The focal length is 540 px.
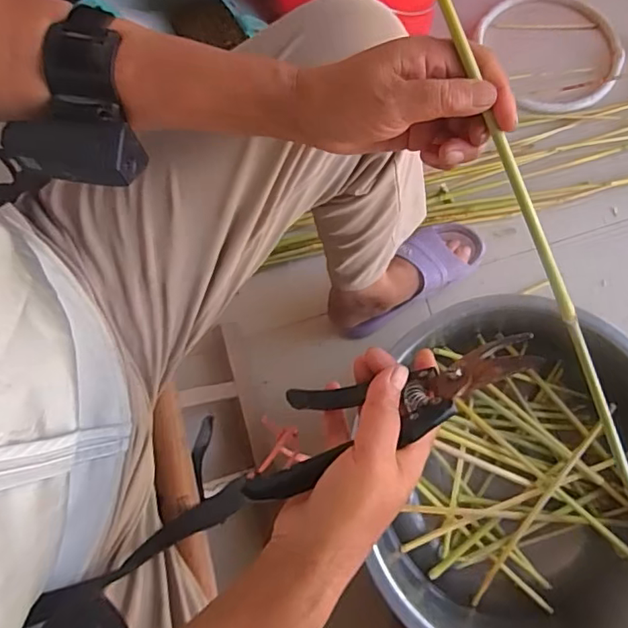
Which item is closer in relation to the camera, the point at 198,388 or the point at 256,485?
the point at 256,485

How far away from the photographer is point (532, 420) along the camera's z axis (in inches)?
27.22

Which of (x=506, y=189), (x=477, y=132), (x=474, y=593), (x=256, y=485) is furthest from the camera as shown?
(x=506, y=189)

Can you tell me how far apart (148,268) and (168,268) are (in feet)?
0.05

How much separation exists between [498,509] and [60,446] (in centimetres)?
53.2

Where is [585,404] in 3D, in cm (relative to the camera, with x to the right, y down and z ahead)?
(36.0, 11.6, 68.3)

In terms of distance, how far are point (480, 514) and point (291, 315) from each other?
372 mm

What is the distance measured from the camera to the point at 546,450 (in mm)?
676

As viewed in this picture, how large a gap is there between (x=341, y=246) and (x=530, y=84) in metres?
0.53

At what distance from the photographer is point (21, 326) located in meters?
0.30

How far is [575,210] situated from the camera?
2.552 ft

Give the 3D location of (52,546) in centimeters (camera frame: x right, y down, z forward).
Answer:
(-12.0, 10.6, 30.2)

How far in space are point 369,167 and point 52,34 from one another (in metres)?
0.23

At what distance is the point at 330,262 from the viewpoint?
2.064 ft

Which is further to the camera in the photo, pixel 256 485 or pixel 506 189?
pixel 506 189

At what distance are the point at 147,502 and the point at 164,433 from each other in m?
0.07

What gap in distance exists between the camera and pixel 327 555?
0.29 m

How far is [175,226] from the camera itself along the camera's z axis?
41.4 cm

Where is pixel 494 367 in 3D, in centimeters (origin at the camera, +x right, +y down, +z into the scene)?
(11.7, 3.2, 33.7)

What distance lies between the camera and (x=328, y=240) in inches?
22.97

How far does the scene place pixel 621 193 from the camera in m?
0.77

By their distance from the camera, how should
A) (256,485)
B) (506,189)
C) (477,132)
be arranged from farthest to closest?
(506,189) > (256,485) > (477,132)
